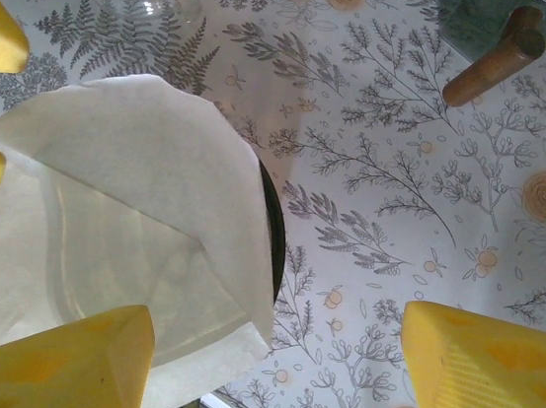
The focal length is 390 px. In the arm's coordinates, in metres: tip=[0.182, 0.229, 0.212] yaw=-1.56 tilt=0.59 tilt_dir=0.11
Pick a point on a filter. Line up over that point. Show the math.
Filter: pixel (122, 225)
Going straight down, the gripper lands at: (291, 261)
Error right in the image: about -0.058 m
Error up in the image: about 0.025 m
Image right, in the arm's axes = (cos(yaw), sin(yaw)) = (cos(-1.56), sin(-1.56)) = (0.011, -1.000)
Image up, in the arm's axes = (-sin(yaw), cos(yaw)) = (1.000, 0.011)
Move = error right * image right + error up * image up = -0.058 * (0.011, -1.000) + 0.025 * (1.000, 0.011) = (0.024, 0.058) m
Target = tip + move = (0.182, 0.229) + (0.024, 0.058) = (0.206, 0.287) m
Distance to move = sqrt(0.024^2 + 0.058^2) = 0.063 m
Lined up already (within 0.02 m)? 0.063 >= 0.02, so no
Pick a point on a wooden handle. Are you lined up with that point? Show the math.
Wooden handle: pixel (492, 68)
Going straight down, the gripper lands at: (291, 261)
Error right in the image: about 0.122 m
Error up in the image: about 0.115 m
Image right, in the arm's axes = (cos(yaw), sin(yaw)) = (cos(-1.56), sin(-1.56)) = (0.011, -1.000)
Image up, in the arm's axes = (-sin(yaw), cos(yaw)) = (1.000, 0.011)
Move = error right * image right + error up * image up = 0.122 * (0.011, -1.000) + 0.115 * (1.000, 0.011) = (0.116, -0.121) m
Target = tip + move = (0.182, 0.229) + (0.116, -0.121) = (0.298, 0.108) m
Distance to move = sqrt(0.116^2 + (-0.121)^2) = 0.168 m
Lined up (within 0.02 m)? 0.168 >= 0.02, so no
